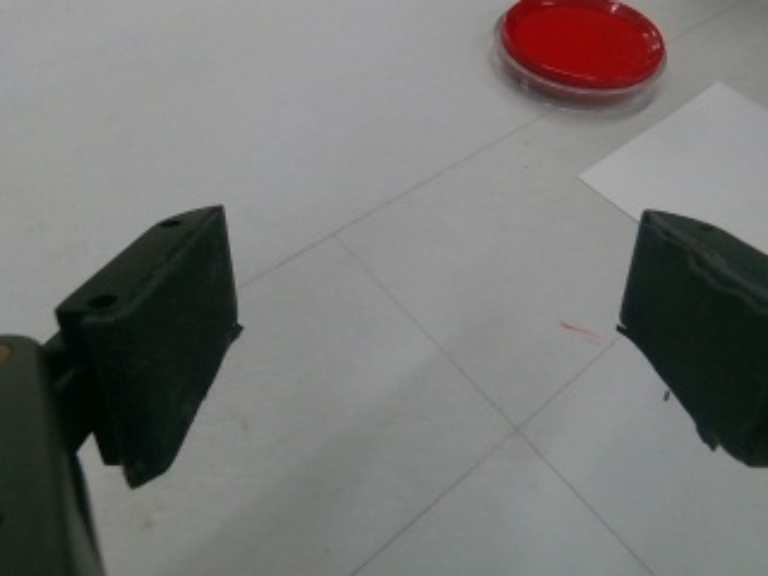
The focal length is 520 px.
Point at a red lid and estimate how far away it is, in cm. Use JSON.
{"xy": [584, 42], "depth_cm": 24.5}
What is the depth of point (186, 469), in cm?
14.1
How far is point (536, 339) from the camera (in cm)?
16.8
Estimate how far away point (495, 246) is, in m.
0.189
